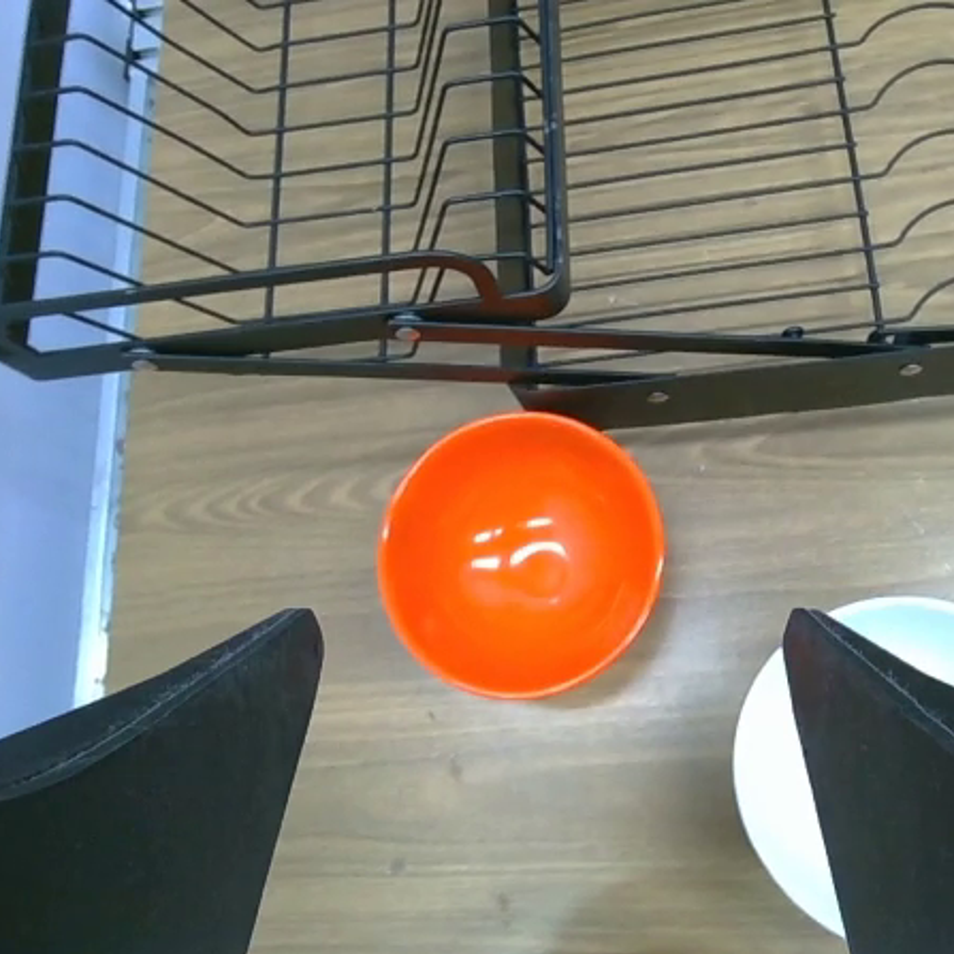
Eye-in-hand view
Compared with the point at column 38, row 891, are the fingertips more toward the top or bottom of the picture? top
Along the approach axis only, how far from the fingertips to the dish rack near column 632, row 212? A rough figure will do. 30 centimetres
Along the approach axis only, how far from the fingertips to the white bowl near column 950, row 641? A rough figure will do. 8 centimetres
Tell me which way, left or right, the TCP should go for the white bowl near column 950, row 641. right
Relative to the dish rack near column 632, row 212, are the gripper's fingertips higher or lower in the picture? lower
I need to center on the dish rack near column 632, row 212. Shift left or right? right
